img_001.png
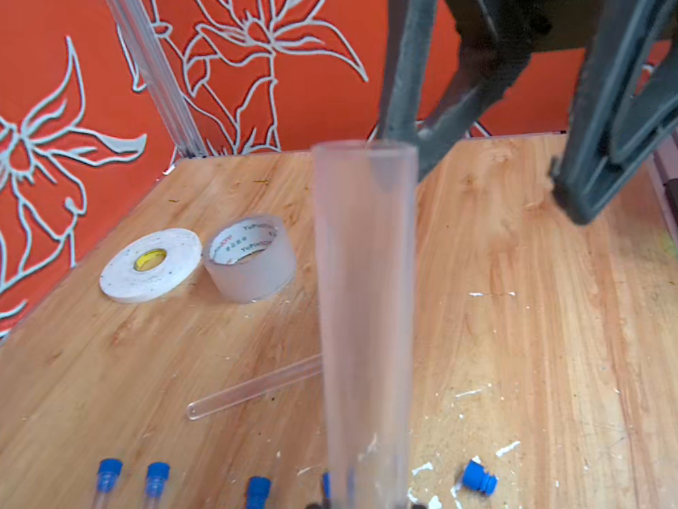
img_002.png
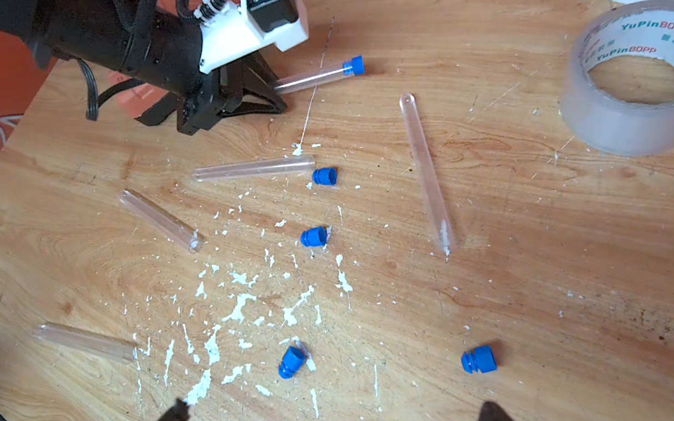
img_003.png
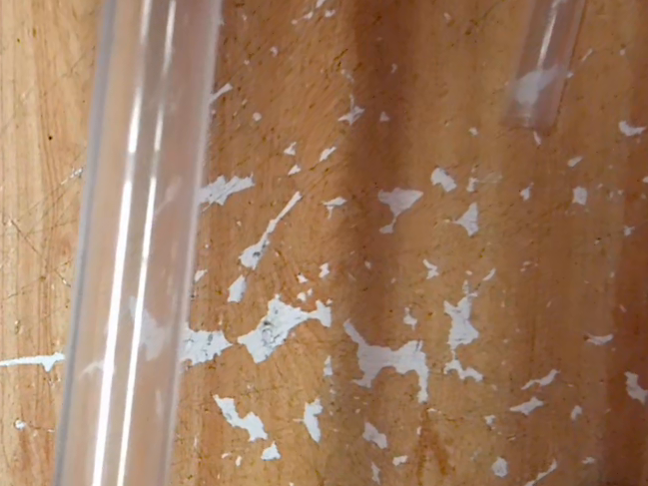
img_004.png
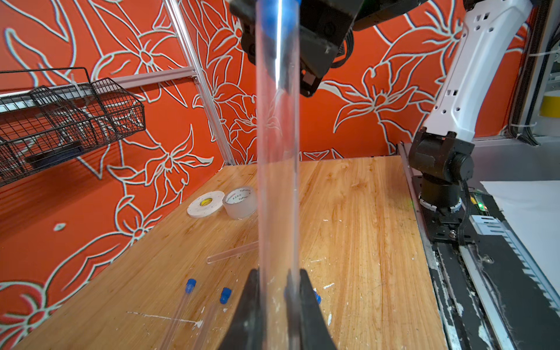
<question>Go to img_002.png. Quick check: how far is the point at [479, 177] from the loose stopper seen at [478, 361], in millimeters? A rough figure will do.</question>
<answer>137</answer>
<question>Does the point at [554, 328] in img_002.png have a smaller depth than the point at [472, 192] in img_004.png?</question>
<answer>Yes.</answer>
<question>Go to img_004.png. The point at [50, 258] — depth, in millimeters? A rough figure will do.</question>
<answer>444</answer>
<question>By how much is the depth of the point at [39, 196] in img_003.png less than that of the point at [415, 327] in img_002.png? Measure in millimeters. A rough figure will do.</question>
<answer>68</answer>
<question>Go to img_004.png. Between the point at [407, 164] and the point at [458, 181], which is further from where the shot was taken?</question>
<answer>point at [407, 164]</answer>
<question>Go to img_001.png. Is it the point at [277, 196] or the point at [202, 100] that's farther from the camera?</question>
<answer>point at [202, 100]</answer>
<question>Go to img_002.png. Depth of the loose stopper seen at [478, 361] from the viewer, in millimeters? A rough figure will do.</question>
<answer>252</answer>
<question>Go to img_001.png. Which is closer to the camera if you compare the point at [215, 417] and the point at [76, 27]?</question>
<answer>point at [215, 417]</answer>
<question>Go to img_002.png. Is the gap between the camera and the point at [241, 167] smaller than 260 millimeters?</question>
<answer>No.</answer>
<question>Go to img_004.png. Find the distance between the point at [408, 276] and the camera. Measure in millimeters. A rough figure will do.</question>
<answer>305</answer>
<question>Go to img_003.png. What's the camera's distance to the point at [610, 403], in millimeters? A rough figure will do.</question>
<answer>272</answer>
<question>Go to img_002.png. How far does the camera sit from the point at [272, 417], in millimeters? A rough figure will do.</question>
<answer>297</answer>
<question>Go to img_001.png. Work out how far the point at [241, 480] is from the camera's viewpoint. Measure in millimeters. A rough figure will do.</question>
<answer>345</answer>
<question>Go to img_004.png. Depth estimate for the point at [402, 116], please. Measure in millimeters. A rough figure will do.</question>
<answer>635</answer>
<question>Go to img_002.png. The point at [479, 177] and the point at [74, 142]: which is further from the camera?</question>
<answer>point at [74, 142]</answer>
